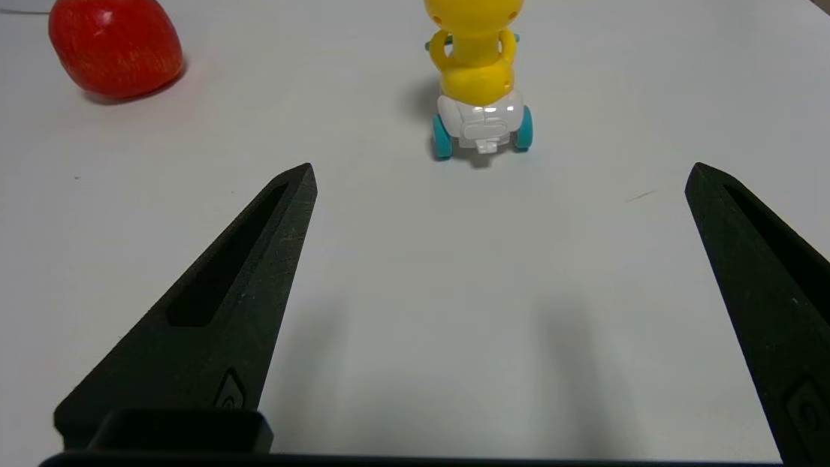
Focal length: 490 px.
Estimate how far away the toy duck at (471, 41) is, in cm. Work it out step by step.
Physical size: about 5.2 cm
Edges: (426, 44), (518, 38)
Apparent size = sqrt((518 - 426)^2 + (44 - 38)^2) = 92 px
Depth = focal length * physical size / apparent size = 490 * 5.2 / 92 = 27.7 cm
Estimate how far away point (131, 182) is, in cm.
29.4
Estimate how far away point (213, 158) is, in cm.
30.7
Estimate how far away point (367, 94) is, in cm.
34.9
